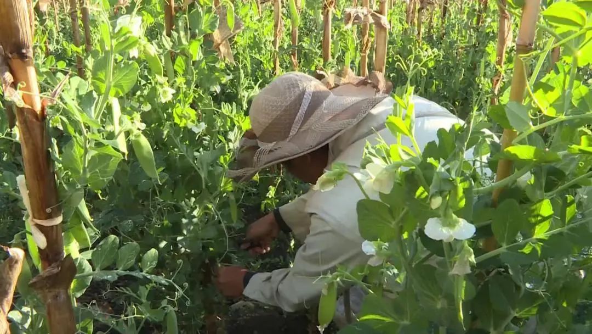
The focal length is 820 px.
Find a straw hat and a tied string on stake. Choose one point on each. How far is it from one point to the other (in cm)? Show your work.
Straw hat: at (295, 121), depth ≈ 171.1 cm
Tied string on stake: at (33, 220), depth ≈ 114.0 cm
Offset across the image ≈ 39.9 cm
Depth offset = 171.1 - 114.0 = 57.1 cm
Total distance = √(offset across the image² + depth offset²) = √(39.9² + 57.1²) = 69.7 cm
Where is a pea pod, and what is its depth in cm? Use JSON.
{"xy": [144, 154], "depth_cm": 128.7}
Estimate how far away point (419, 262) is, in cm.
117.4
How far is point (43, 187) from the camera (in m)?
1.13
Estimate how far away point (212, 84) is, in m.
2.04
